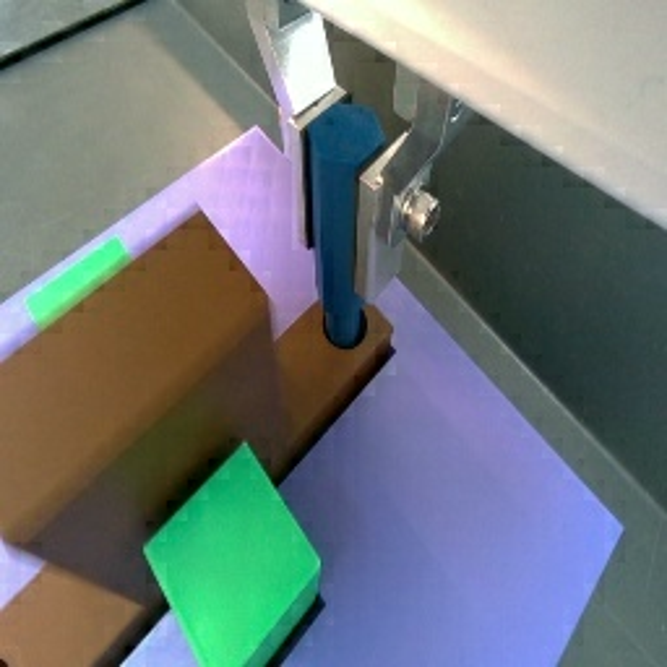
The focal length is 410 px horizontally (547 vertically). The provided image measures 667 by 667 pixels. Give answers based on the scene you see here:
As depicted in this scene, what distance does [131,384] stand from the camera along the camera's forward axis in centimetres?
8.3

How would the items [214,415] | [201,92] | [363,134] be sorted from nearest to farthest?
[214,415] < [363,134] < [201,92]

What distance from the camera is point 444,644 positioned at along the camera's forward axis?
0.136 meters

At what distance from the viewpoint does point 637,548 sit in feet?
0.669

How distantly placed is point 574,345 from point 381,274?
5.66 inches

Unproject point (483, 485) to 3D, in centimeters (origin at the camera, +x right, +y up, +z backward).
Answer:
(6.1, -4.5, -15.8)

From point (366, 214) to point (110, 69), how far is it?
32.4cm

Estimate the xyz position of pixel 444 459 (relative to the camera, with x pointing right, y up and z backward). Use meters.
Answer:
(0.047, -0.038, -0.162)

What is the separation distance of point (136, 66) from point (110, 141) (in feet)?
0.237

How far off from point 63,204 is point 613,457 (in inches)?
14.27

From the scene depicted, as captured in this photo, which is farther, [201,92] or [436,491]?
[201,92]

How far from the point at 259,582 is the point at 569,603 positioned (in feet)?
0.383

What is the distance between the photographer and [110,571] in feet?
0.323

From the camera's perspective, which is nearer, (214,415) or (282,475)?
(214,415)

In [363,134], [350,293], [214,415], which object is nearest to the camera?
[214,415]

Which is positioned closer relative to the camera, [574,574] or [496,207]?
[574,574]

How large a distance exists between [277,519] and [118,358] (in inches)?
1.80

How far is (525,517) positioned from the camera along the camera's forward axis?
0.506 ft

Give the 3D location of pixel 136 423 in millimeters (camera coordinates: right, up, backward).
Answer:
(-37, -13, -80)

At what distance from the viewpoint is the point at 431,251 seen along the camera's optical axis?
268 mm

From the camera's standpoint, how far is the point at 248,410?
110 mm

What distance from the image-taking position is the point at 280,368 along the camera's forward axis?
164 millimetres

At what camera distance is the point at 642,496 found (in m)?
0.215
